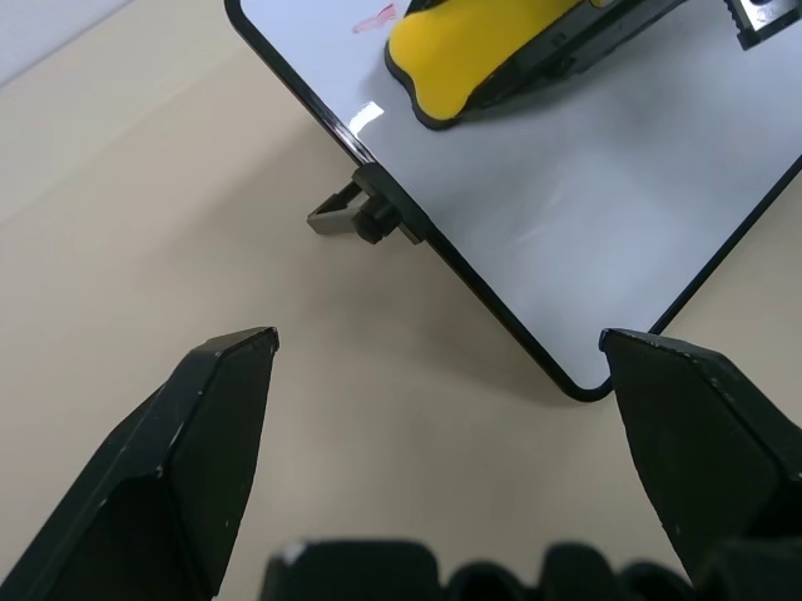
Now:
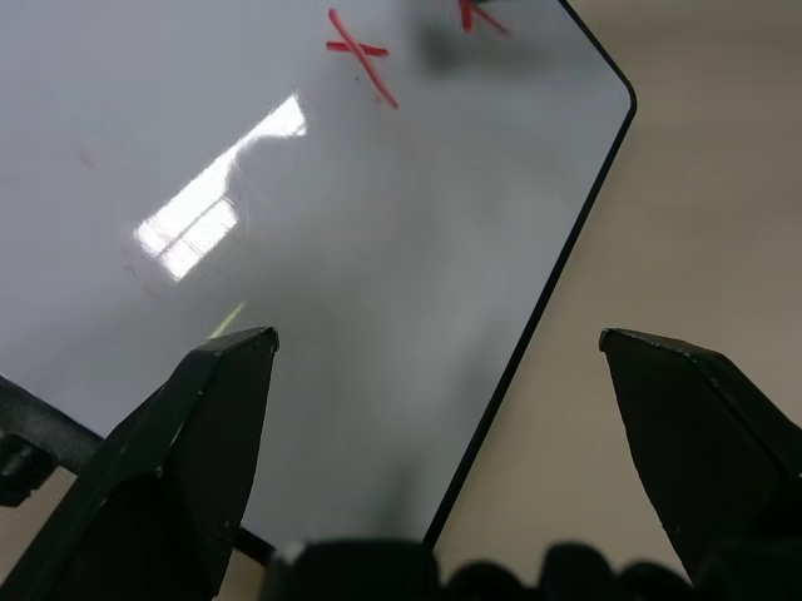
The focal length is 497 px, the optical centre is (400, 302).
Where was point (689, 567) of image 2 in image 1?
on the gripper
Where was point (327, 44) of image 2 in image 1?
out of view
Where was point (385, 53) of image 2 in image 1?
out of view
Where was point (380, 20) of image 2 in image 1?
out of view
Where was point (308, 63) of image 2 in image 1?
out of view
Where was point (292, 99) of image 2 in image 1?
out of view
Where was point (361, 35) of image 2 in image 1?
out of view
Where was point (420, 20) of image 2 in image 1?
out of view
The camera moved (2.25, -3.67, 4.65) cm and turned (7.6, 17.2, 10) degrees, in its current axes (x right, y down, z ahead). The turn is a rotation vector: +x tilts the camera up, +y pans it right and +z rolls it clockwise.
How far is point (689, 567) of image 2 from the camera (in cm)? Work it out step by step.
In image 1: it moves with the camera, so can't triangulate
Estimated depth ≈ 7.4 cm
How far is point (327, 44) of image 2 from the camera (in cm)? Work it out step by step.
In image 1: out of view, so can't triangulate
Estimated depth ≈ 17.2 cm
